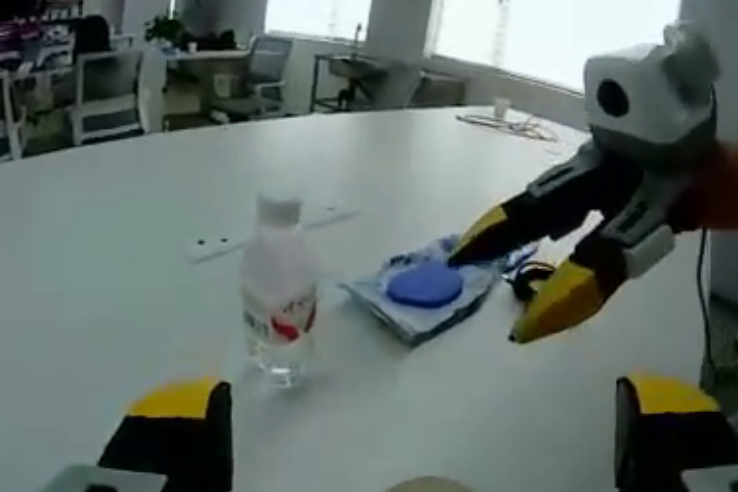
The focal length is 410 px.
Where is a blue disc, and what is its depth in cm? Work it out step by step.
Position in the image: (432, 285)
Opposite edges: (387, 284), (462, 284)
Apparent size = 462 - 387 = 75 px
Actual size ≈ 9.2 cm
Depth = focal length × actual size / apparent size = 410 × 9.2 / 75 = 50.3 cm
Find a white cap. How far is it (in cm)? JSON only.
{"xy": [275, 208], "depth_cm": 26.5}
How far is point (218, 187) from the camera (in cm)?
67.2
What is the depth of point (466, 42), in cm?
284.1
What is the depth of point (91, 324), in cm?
31.0
